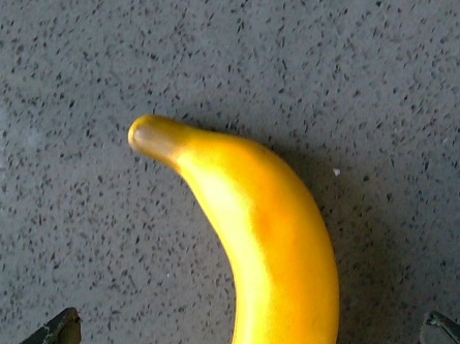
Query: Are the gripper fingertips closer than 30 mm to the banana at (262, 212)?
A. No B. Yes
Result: A
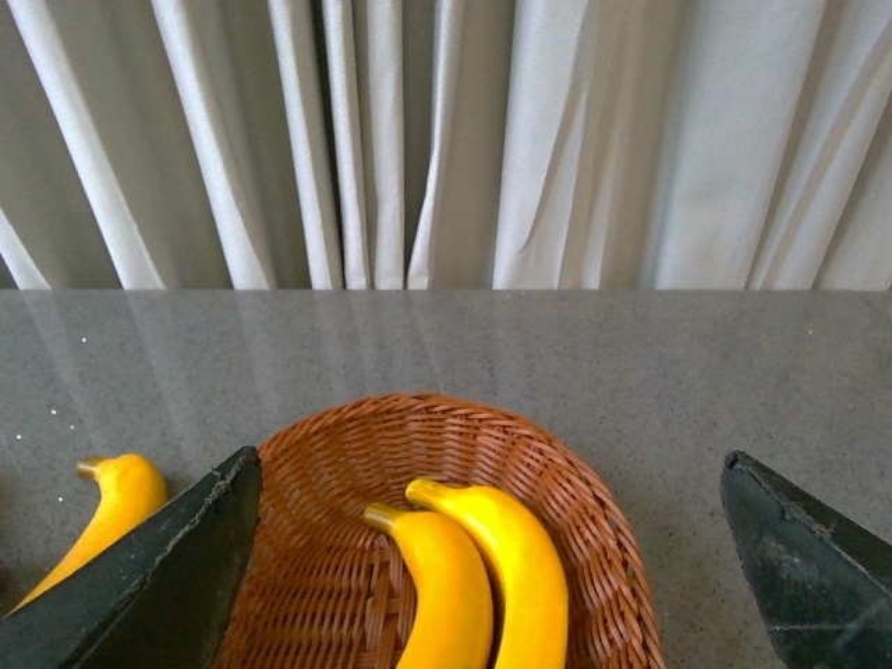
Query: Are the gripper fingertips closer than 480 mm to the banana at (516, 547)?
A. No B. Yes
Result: B
